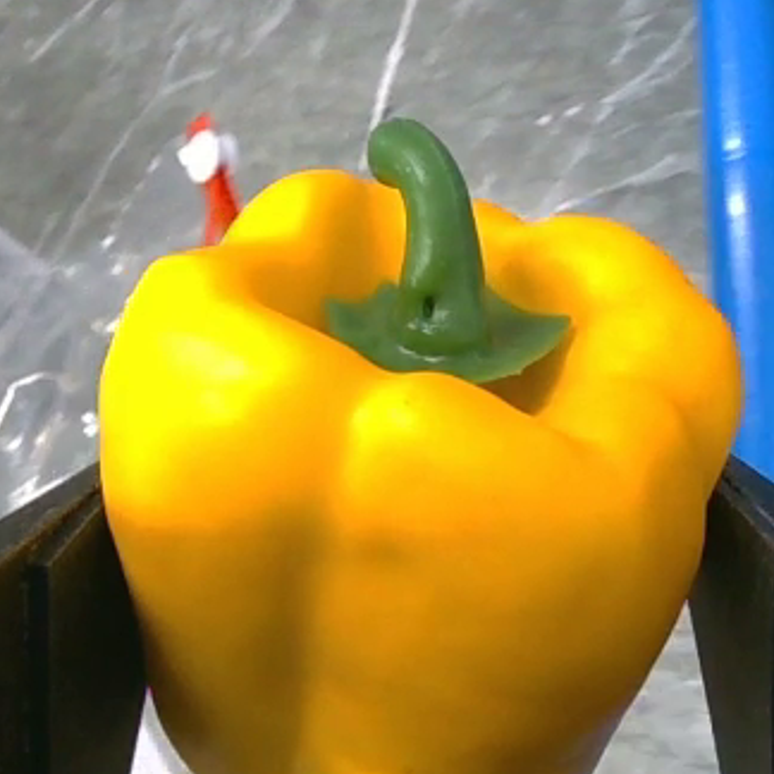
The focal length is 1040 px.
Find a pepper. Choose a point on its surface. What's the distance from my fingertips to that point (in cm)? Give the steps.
Where the fingertips would meet: at (432, 477), depth ≈ 14.9 cm
Pepper: at (414, 457), depth ≈ 9.7 cm
Forward = object depth − fingertip depth = 9.7 − 14.9 = -5.2 cm
Right of the fingertips ≈ 0.0 cm
Down from the fingertips ≈ -0.8 cm
Straight-line distance = √(forward² + right² + down²) = √((-5.2)² + 0.0² + (-0.8)²) = 5.3 cm
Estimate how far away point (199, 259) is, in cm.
11.0
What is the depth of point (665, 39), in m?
0.37
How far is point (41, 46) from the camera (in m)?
0.48
